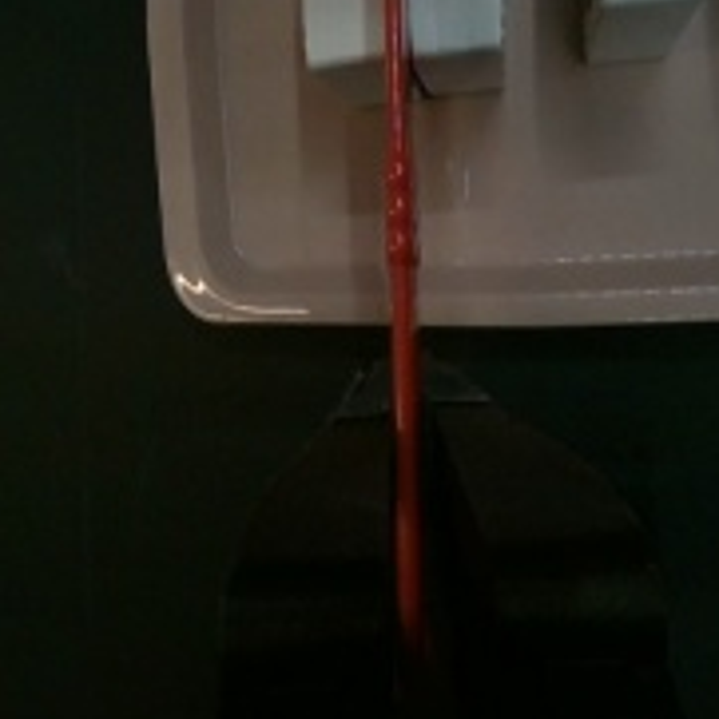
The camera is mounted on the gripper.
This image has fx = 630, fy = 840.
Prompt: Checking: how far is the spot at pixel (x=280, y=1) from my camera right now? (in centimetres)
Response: 18.8 centimetres

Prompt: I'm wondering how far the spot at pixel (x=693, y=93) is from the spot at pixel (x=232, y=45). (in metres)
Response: 0.134 metres

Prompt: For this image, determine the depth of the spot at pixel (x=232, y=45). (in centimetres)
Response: 19.2 centimetres

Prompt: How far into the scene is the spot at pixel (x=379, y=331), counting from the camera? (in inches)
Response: 7.2 inches

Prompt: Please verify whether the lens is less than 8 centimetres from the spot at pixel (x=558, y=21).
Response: no

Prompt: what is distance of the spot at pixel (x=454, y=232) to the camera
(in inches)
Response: 6.9 inches

